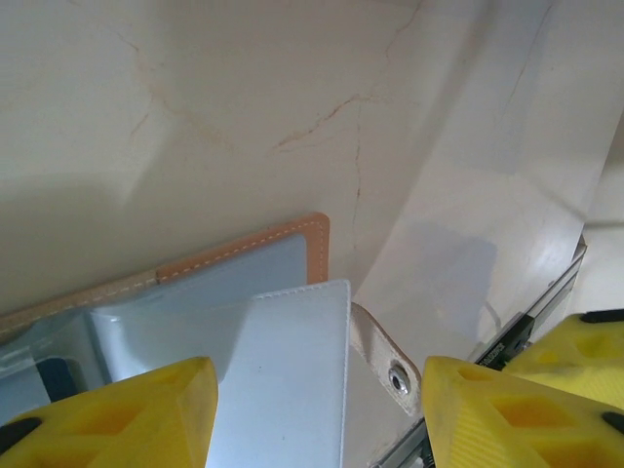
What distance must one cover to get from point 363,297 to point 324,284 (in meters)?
0.040

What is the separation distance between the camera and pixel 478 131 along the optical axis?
0.196 metres

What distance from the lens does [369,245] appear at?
0.531 feet

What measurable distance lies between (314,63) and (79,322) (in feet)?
0.297

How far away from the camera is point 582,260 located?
55.3 cm

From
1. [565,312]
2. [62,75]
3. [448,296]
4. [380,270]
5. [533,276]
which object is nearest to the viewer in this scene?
[62,75]

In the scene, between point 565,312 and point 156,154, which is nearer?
point 156,154

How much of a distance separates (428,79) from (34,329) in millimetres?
151

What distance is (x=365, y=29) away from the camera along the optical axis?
12.1 centimetres

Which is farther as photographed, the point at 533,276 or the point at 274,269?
the point at 533,276

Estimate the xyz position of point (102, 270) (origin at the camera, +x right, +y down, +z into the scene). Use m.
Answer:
(-0.049, 0.009, 0.089)

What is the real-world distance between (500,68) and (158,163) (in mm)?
178

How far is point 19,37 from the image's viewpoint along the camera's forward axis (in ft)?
0.217

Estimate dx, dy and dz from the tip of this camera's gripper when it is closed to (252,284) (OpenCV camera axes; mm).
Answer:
(-20, -19, 23)

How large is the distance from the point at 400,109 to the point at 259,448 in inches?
5.36

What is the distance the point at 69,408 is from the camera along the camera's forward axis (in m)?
0.068

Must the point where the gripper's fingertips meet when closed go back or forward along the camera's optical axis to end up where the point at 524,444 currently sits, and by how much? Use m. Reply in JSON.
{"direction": "back", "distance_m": 0.038}

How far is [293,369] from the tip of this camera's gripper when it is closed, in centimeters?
4.5

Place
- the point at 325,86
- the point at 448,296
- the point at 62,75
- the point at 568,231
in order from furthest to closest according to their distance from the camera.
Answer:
the point at 568,231 > the point at 448,296 > the point at 325,86 > the point at 62,75

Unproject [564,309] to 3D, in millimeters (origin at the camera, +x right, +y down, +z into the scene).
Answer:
(384, 116, 579)

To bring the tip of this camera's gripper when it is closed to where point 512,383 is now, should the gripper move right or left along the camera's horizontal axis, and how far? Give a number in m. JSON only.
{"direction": "right", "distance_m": 0.038}

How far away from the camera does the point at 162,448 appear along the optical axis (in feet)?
0.211

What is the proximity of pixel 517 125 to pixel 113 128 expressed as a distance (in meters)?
0.227

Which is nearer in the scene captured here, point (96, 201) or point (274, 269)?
point (96, 201)

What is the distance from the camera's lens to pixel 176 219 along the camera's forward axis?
0.321 feet

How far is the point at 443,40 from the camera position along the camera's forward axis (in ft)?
0.494

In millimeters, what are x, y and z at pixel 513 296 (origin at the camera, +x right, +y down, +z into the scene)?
(186, 59, 354)
